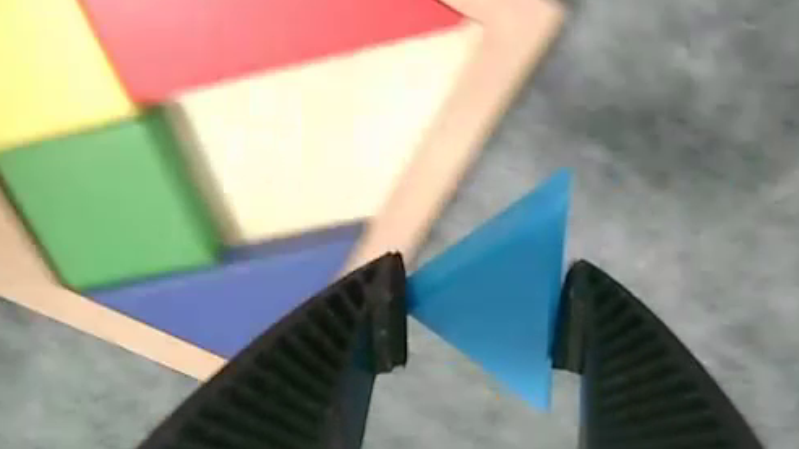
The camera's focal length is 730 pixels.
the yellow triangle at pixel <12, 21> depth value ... 14cm
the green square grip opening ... 4cm
